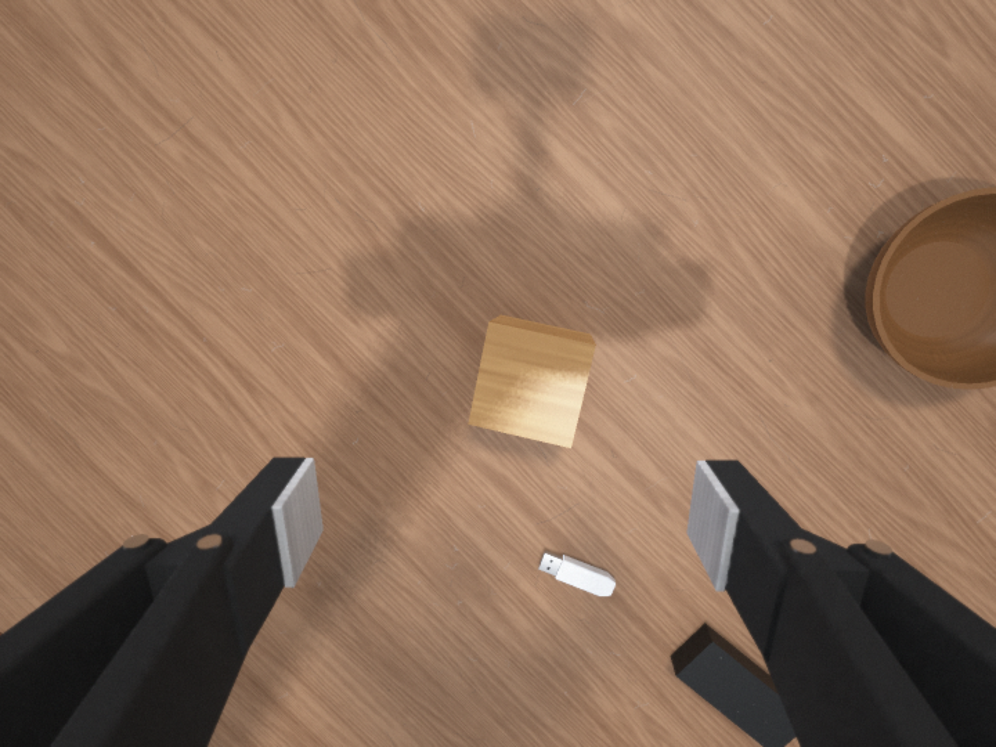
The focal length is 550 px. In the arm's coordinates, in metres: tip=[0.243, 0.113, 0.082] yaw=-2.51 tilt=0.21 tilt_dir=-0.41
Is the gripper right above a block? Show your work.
Block: at (531, 379)
Going straight down, the gripper lands at: (531, 397)
Error right in the picture: about -0.001 m
Error up in the picture: about 0.009 m
Picture right, in the arm's axes = (cos(yaw), sin(yaw)) = (cos(-2.51), sin(-2.51)) = (-0.807, -0.590)
Picture up, in the arm's axes = (-sin(yaw), cos(yaw)) = (0.590, -0.807)
Move = error right * picture right + error up * picture up = -0.001 * (-0.807, -0.590) + 0.009 * (0.590, -0.807) = (0.006, -0.007) m
Target = tip + move = (0.243, 0.113) + (0.006, -0.007) = (0.249, 0.106) m
Length of the move = sqrt(0.006^2 + (-0.007)^2) = 0.009 m
Lined up (within 0.02 m)? 0.009 < 0.02, so yes
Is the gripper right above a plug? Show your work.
Plug: at (577, 573)
Going straight down, the gripper lands at: (531, 397)
Error right in the picture: about 0.028 m
Error up in the picture: about -0.123 m
Picture right, in the arm's axes = (cos(yaw), sin(yaw)) = (cos(-2.51), sin(-2.51)) = (-0.807, -0.590)
Picture up, in the arm's axes = (-sin(yaw), cos(yaw)) = (0.590, -0.807)
Move = error right * picture right + error up * picture up = 0.028 * (-0.807, -0.590) + (-0.123) * (0.590, -0.807) = (-0.095, 0.083) m
Target = tip + move = (0.243, 0.113) + (-0.095, 0.083) = (0.148, 0.196) m
Length of the move = sqrt((-0.095)^2 + 0.083^2) = 0.126 m
Lined up (within 0.02 m)? 0.126 >= 0.02, so no
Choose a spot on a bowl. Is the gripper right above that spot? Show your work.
Bowl: at (939, 292)
Going straight down, the gripper lands at: (531, 397)
Error right in the picture: about 0.219 m
Error up in the picture: about 0.054 m
Picture right, in the arm's axes = (cos(yaw), sin(yaw)) = (cos(-2.51), sin(-2.51)) = (-0.807, -0.590)
Picture up, in the arm's axes = (-sin(yaw), cos(yaw)) = (0.590, -0.807)
Move = error right * picture right + error up * picture up = 0.219 * (-0.807, -0.590) + 0.054 * (0.590, -0.807) = (-0.145, -0.173) m
Target = tip + move = (0.243, 0.113) + (-0.145, -0.173) = (0.098, -0.060) m
Length of the move = sqrt((-0.145)^2 + (-0.173)^2) = 0.226 m
Lined up (within 0.02 m)? 0.226 >= 0.02, so no
